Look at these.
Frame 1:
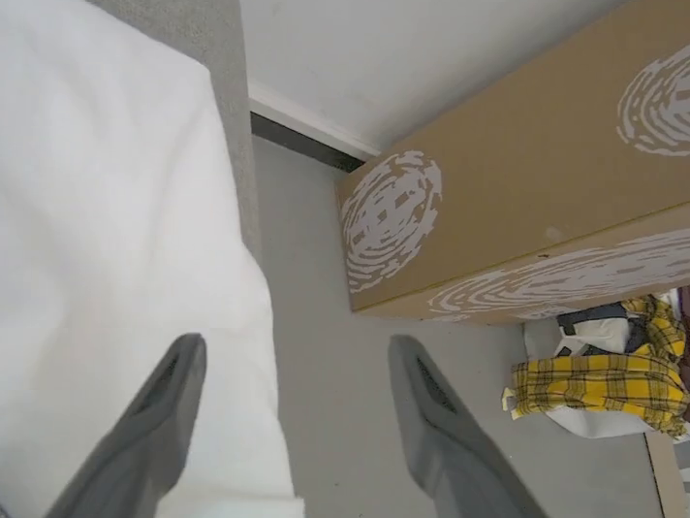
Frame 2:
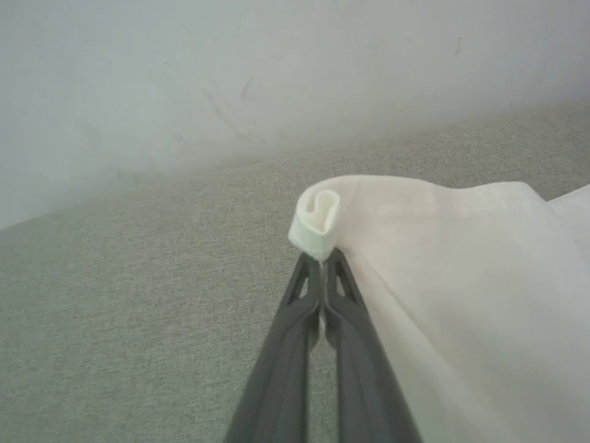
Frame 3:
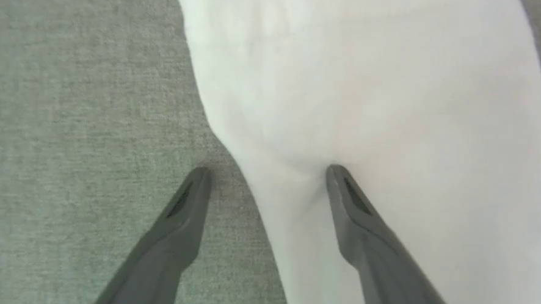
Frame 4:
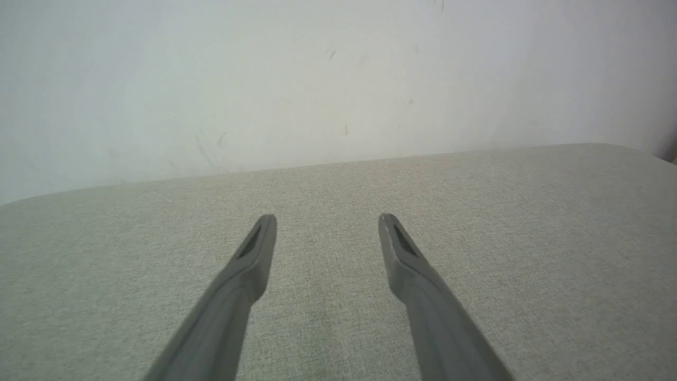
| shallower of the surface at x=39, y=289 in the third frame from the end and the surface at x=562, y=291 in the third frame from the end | surface at x=562, y=291 in the third frame from the end |
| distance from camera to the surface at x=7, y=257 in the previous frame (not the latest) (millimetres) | 114 |
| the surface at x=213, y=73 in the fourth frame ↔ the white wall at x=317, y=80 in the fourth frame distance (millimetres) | 152 |
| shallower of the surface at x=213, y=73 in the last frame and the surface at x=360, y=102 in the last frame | surface at x=213, y=73 in the last frame |
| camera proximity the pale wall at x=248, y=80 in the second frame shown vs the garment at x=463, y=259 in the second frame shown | garment |
